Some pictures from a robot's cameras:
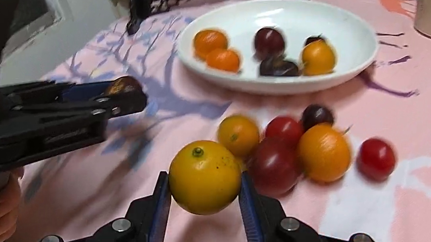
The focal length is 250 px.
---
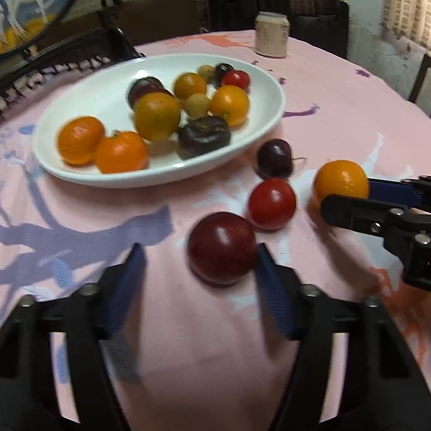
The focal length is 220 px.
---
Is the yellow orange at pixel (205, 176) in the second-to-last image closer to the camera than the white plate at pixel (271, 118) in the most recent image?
yes
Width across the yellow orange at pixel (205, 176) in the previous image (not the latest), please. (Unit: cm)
around 3.3 centimeters
